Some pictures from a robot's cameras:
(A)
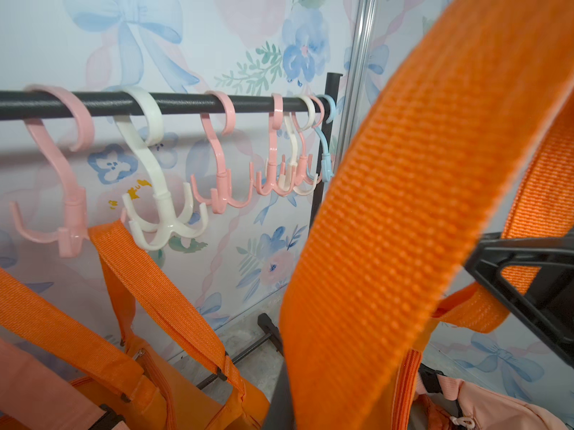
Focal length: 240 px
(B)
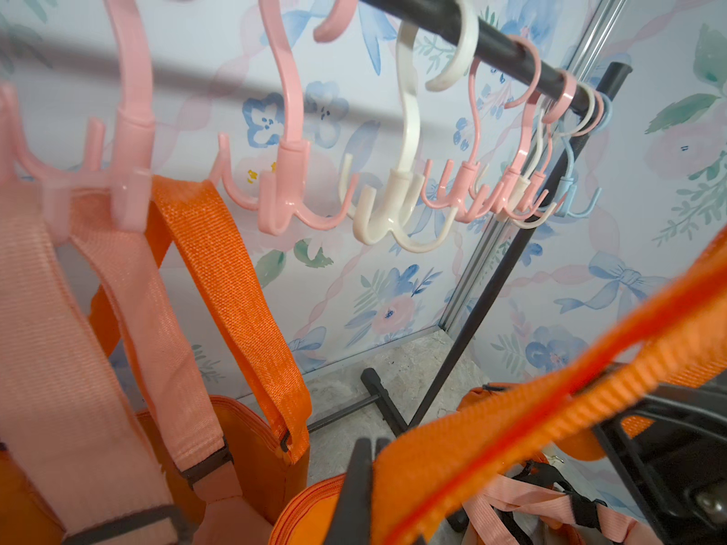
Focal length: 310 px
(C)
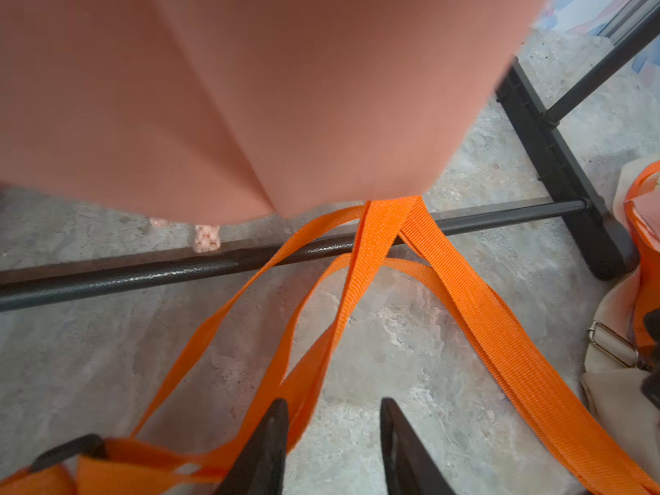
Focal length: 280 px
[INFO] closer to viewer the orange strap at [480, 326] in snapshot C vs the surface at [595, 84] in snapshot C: The orange strap at [480, 326] in snapshot C
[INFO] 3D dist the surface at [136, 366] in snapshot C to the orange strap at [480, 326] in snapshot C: 0.211 m
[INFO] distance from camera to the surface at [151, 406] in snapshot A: 0.317 m
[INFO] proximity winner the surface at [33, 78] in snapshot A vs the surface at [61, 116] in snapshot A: The surface at [61, 116] in snapshot A
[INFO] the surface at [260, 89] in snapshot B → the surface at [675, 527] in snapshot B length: 0.430 m
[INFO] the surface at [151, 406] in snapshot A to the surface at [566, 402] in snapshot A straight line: 0.848 m
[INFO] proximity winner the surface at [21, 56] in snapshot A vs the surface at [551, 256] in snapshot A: The surface at [551, 256] in snapshot A
